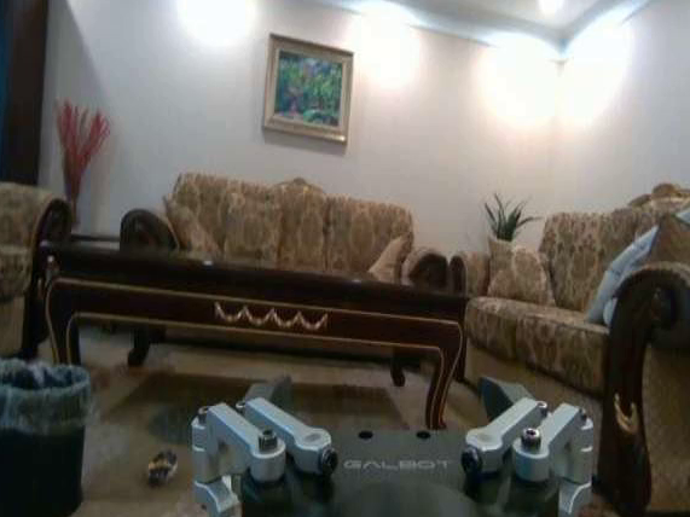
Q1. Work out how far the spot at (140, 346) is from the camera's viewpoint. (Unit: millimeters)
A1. Around 2232 mm.

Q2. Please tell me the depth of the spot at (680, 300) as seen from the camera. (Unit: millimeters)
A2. Its depth is about 1143 mm.

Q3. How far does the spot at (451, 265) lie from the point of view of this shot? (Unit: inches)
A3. Somewhere near 109.1 in.

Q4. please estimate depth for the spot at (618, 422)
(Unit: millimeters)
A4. Roughly 1288 mm.

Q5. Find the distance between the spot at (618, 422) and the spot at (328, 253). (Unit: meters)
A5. Estimated: 2.385 m.

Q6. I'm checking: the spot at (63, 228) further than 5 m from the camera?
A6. Nope.

